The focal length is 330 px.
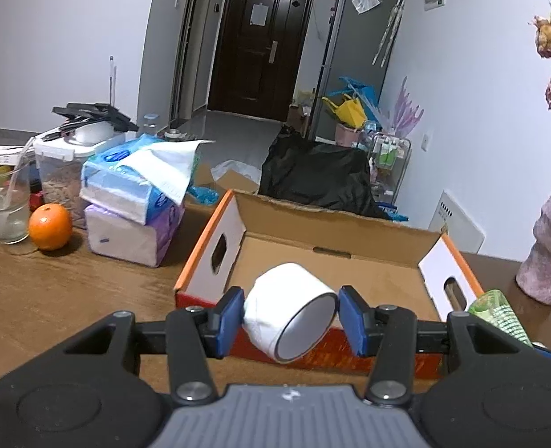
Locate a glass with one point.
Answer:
(5, 205)

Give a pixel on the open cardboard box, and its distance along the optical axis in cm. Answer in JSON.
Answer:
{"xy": [338, 258], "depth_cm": 48.3}

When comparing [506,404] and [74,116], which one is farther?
[74,116]

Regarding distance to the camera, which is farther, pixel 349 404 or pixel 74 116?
pixel 74 116

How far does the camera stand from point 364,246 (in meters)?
0.484

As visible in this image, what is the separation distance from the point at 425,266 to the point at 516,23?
115.6cm

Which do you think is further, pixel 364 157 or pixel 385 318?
pixel 364 157

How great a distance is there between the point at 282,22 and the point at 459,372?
4691mm

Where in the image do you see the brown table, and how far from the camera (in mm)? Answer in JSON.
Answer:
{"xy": [27, 294], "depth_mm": 297}

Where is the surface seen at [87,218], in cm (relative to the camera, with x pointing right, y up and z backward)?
(-22.8, 0.4, -35.9)

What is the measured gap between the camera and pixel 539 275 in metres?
0.446

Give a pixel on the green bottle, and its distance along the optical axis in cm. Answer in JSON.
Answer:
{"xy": [500, 313], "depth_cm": 18.2}

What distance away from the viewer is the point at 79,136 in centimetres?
38.8

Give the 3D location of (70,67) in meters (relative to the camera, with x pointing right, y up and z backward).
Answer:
(-1.750, 1.283, -2.180)

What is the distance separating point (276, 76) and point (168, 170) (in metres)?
4.321

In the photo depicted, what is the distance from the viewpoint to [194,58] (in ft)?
11.402

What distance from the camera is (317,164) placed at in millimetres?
1476

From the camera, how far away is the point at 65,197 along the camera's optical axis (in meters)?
0.400

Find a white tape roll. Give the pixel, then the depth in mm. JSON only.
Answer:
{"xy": [289, 311], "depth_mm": 132}

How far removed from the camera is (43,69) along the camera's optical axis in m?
2.164

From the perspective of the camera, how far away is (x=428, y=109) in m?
1.676

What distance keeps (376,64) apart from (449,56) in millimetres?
1223
